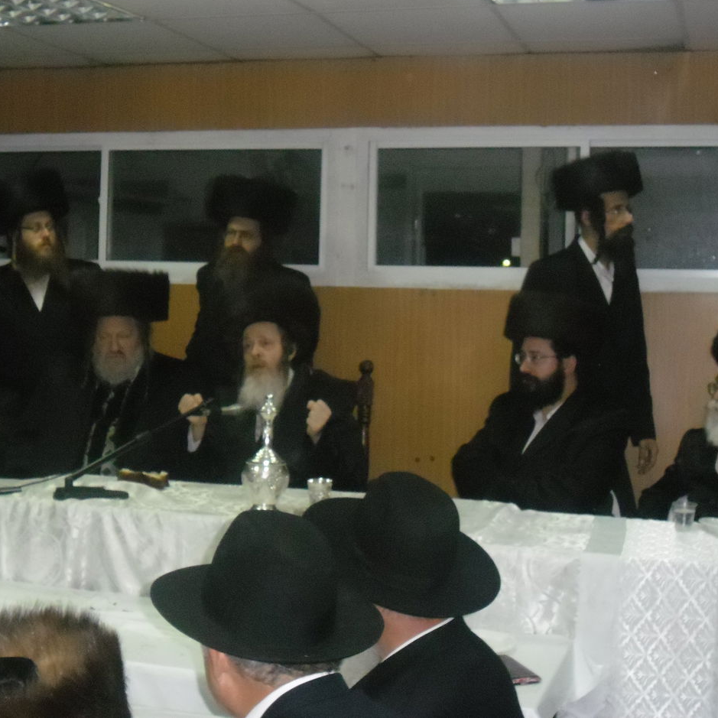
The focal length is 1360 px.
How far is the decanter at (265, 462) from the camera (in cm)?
410.6
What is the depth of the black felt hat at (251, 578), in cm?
202.5
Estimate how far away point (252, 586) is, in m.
1.96
